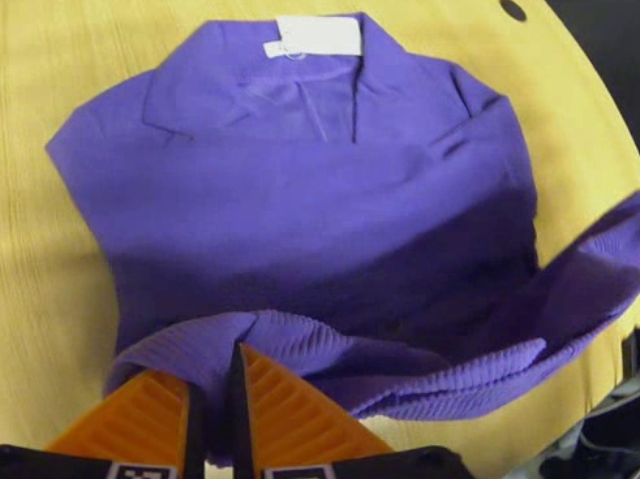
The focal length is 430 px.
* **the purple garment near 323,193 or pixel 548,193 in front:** the purple garment near 323,193
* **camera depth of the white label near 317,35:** 38 centimeters
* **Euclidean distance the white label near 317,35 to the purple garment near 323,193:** 19 centimeters
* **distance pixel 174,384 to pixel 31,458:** 5 centimeters
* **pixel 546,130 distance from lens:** 48 centimeters
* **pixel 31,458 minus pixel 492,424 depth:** -31 centimeters
